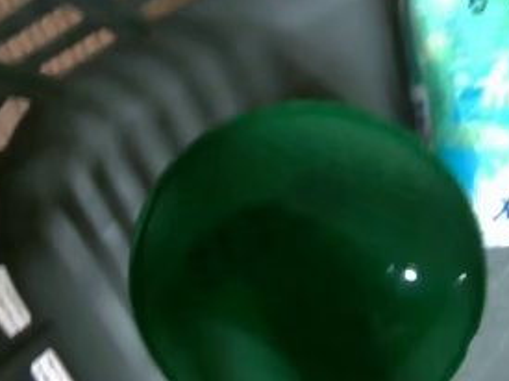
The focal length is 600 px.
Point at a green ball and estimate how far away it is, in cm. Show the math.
Location: (306, 270)
Endpoints: (151, 352), (463, 195)
Size in the image = sqrt((463 - 151)^2 + (352 - 195)^2) = 349 px
True size: about 6.4 cm
Depth = focal length * true size / size in the image = 600 * 6.4 / 349 = 11.0 cm
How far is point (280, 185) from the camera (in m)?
0.11
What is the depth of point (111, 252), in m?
0.20
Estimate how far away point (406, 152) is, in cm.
10.7
